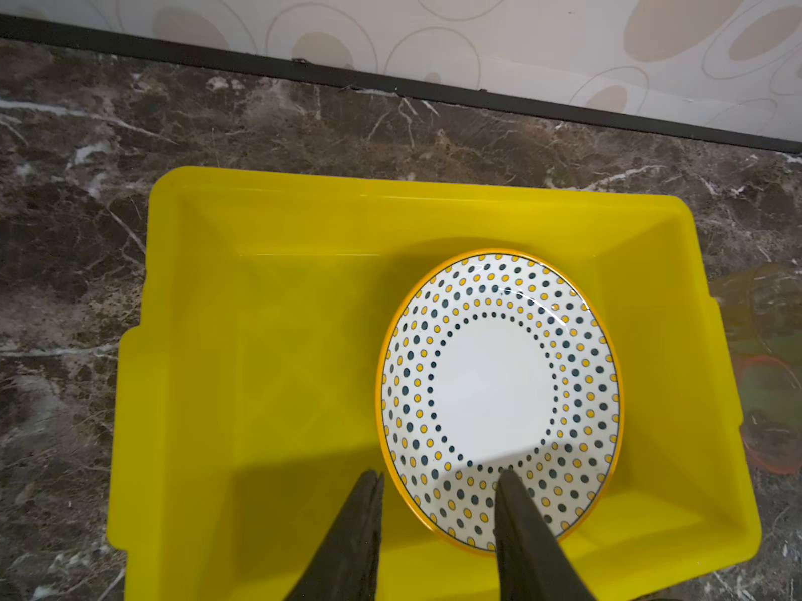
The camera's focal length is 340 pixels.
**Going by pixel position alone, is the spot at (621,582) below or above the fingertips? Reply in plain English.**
The spot at (621,582) appears below the fingertips in the camera image.

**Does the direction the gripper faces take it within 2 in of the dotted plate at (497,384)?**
no

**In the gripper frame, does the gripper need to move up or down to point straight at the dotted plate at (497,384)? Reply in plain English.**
Go down.

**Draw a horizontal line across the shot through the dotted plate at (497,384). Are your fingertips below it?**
Yes.

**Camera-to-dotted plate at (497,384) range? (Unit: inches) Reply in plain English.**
I'd estimate 10.8 in.

